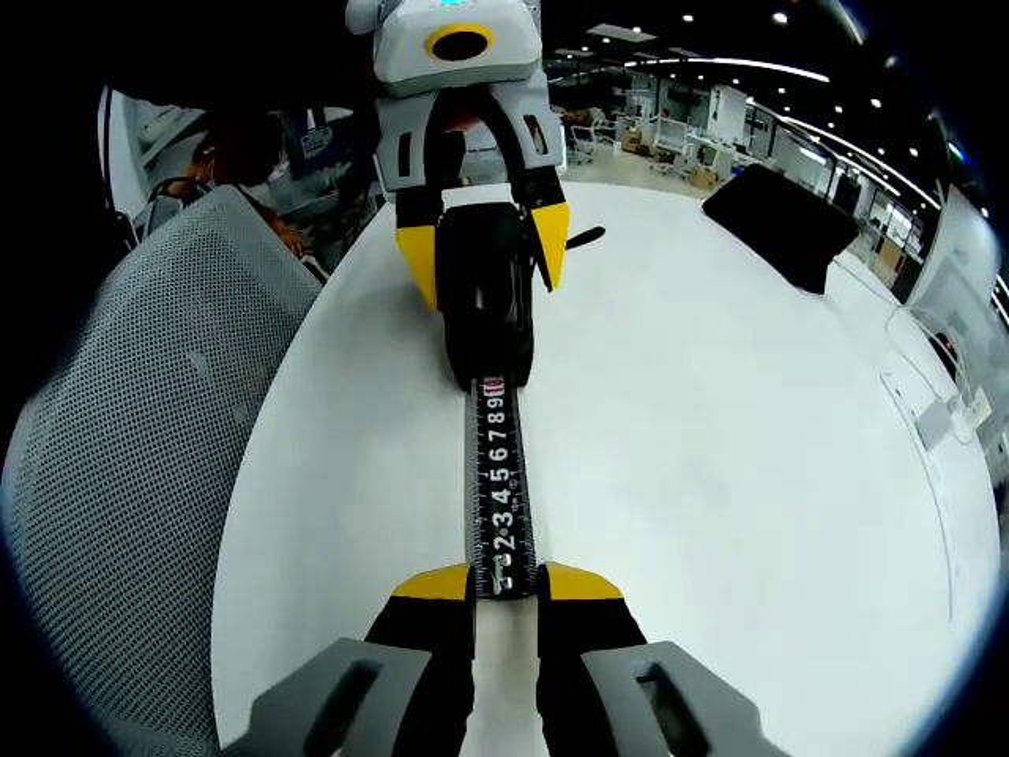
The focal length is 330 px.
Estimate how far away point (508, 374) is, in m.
0.176
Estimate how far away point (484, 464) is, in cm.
14.3
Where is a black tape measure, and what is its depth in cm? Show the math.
Pixel: (502, 516)
Edges: (473, 489), (525, 486)
Apparent span = √((525 - 473)² + (489 - 486)²) = 52 px
Actual span ≈ 2.2 cm
Distance = focal length × actual span / apparent span = 330 × 2.2 / 52 = 14.0 cm
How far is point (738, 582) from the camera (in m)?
0.109
